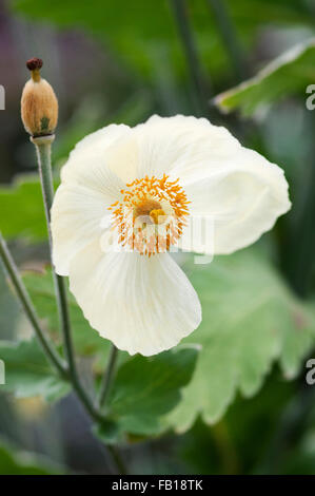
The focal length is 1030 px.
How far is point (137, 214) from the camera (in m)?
0.32
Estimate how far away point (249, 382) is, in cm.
41.7
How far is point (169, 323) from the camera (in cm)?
30.8
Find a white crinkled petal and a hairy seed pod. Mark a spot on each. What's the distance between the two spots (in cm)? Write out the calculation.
White crinkled petal: pixel (214, 180), depth ≈ 31.3 cm
Hairy seed pod: pixel (38, 102), depth ≈ 29.7 cm
Offset in the image plane ≈ 5.6 cm
Depth offset = 31.3 - 29.7 = 1.6 cm
Straight-line distance = sqrt(offset in the image plane^2 + depth offset^2) = sqrt(5.6^2 + 1.6^2) = 5.8 cm
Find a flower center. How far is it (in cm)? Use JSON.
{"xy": [151, 214], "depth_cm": 32.0}
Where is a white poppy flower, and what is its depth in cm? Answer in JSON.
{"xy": [168, 206], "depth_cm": 32.1}
